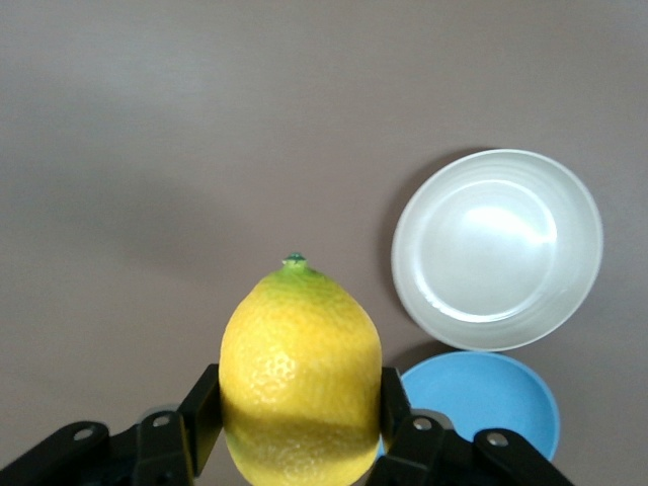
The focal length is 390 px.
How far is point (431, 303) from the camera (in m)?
0.397
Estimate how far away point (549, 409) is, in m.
0.408
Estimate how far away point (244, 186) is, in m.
0.386
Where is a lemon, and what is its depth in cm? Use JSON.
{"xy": [300, 369], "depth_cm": 11.9}
